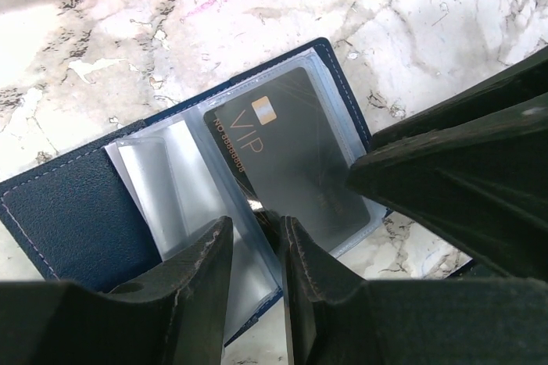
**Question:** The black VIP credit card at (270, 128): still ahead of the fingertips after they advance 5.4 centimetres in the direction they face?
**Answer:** Nope

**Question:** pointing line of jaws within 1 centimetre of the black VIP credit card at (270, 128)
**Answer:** Nope

